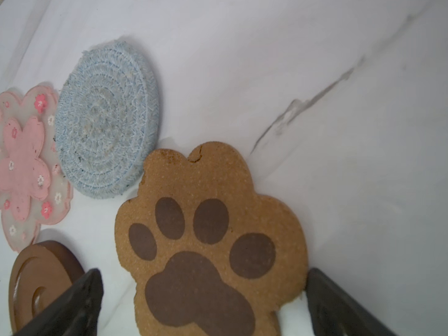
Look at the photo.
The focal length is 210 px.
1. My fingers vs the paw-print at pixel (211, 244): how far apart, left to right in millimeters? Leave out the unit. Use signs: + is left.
-7
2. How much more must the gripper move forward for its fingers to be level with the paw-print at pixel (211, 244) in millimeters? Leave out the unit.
20
